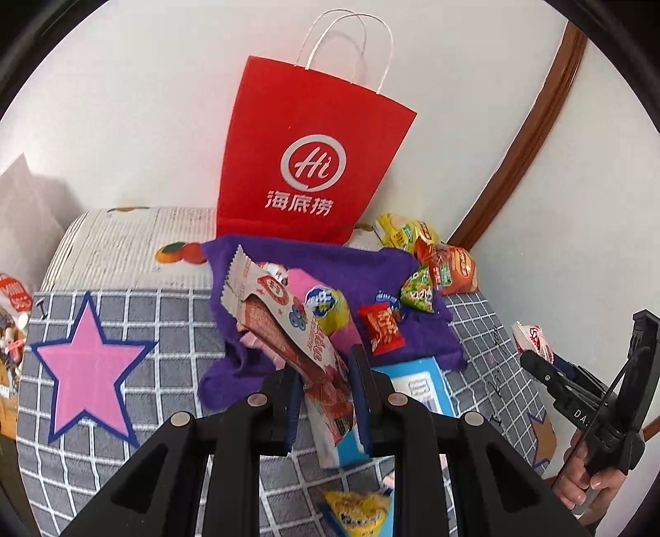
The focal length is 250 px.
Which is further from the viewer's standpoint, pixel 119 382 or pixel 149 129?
pixel 149 129

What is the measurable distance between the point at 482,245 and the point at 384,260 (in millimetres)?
465

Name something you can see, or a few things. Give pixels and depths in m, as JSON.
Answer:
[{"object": "long wafer pack", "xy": [285, 318], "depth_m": 0.089}]

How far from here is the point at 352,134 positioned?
10.77 inches

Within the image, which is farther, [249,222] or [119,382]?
[249,222]

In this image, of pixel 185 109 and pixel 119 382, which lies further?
pixel 185 109

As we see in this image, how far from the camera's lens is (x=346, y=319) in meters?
0.279

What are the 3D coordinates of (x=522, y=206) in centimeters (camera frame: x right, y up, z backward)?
(56.3, 22.9, -53.4)

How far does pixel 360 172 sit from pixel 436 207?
0.388 meters

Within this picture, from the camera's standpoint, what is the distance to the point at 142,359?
8.41 inches

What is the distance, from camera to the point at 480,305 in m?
0.521

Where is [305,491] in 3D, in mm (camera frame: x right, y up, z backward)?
(-19, -201, -189)

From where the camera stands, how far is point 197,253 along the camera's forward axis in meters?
0.336

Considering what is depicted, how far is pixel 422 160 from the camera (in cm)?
47.9

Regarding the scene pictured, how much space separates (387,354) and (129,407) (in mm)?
324

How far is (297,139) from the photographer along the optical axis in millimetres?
262

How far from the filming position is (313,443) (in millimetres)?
229

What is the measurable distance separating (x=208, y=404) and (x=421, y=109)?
57.1 cm
